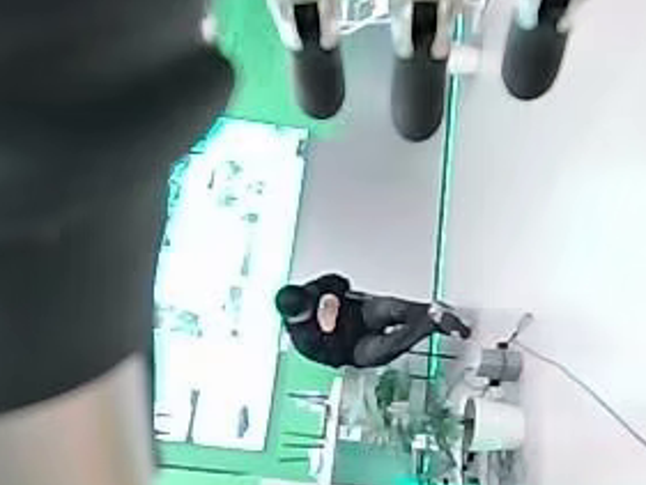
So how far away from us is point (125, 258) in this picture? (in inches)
approx. 2.5 in

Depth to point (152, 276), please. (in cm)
approx. 6.9 cm

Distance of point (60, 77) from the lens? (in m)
approx. 0.053 m

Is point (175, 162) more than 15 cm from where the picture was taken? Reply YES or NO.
NO

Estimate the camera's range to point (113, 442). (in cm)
approx. 7.1 cm

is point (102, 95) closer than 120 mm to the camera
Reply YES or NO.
YES

